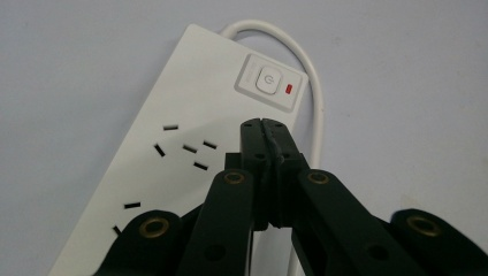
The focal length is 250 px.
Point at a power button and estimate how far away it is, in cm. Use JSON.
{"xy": [267, 79], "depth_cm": 15.5}
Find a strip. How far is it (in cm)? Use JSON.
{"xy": [173, 167], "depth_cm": 13.2}
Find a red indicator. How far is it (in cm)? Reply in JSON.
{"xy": [289, 89], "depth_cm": 15.7}
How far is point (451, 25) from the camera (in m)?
0.244
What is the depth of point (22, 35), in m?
0.160
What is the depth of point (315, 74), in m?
0.188
